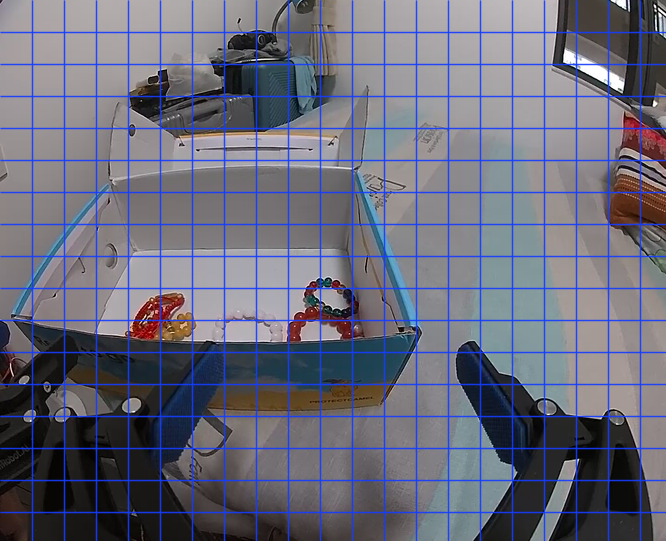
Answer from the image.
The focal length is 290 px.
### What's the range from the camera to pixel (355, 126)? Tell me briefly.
The distance between the lens and pixel (355, 126) is 38.1 centimeters.

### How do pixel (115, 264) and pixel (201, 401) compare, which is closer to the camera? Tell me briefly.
Between pixel (115, 264) and pixel (201, 401), the lens is nearest to pixel (201, 401).

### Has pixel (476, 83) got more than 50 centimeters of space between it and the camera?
Yep.

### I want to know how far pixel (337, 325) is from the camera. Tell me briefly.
From where the picture was taken, pixel (337, 325) is about 30.4 centimeters away.

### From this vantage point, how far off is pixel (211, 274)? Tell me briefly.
In camera coordinates, pixel (211, 274) has a depth of 34.7 centimeters.

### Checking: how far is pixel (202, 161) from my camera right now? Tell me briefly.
The z-distance from the camera to pixel (202, 161) is 51.2 centimeters.

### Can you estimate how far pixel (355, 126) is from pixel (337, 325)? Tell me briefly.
Measured point to point, pixel (337, 325) and pixel (355, 126) are 28.0 centimeters apart.

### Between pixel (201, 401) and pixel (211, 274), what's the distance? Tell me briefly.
The distance separating pixel (201, 401) and pixel (211, 274) is roughly 28.7 centimeters.

